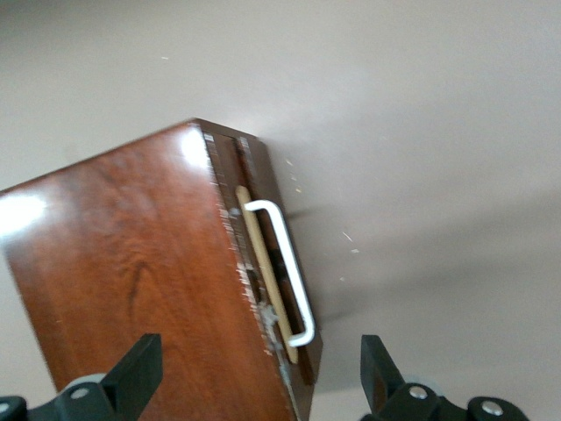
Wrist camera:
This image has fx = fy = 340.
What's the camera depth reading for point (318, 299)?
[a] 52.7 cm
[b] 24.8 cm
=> a
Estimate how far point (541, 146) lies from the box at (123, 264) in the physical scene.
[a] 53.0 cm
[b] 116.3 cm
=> a
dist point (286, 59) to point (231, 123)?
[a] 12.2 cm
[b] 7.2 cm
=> a
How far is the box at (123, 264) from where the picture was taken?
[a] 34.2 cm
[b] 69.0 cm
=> a
